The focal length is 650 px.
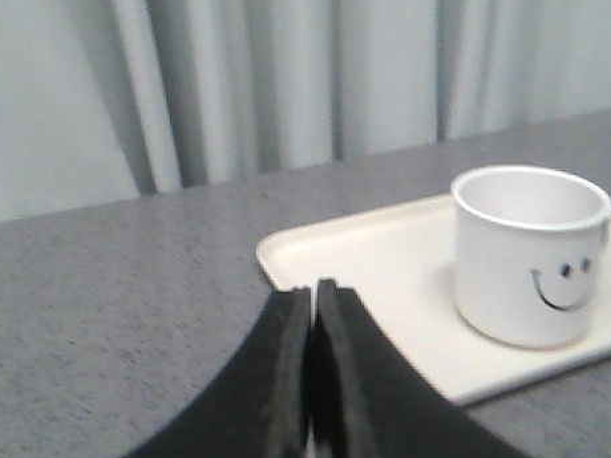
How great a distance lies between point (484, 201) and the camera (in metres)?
0.442

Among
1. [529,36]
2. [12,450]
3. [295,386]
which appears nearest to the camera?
[295,386]

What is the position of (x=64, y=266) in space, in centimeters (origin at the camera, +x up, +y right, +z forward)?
(-2.9, -19.1, 52.4)

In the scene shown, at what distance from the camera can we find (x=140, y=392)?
15.37 inches

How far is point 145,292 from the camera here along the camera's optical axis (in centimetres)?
48.5

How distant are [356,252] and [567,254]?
18.5 centimetres

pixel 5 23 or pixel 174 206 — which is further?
pixel 174 206

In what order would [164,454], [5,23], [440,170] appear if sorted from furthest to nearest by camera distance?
[440,170] > [5,23] > [164,454]

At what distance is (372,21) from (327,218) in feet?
0.760

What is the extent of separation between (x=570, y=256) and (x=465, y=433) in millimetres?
330

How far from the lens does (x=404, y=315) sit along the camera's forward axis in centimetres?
44.6

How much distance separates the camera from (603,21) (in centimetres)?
77.7

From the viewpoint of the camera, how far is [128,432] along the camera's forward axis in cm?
36.3

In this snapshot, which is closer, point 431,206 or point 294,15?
point 431,206

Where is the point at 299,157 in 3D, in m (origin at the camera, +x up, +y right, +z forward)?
(0.078, -0.007, 0.702)

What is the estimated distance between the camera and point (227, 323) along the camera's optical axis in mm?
449

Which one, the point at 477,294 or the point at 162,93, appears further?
the point at 162,93

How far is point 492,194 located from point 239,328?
7.62 inches

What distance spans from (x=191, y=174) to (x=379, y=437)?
0.628 meters

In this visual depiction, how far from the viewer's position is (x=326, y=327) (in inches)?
4.09

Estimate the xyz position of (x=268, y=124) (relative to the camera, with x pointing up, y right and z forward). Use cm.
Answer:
(11.6, -4.1, 71.5)

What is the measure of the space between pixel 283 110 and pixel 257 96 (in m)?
0.041

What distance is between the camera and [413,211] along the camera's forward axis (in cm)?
57.3
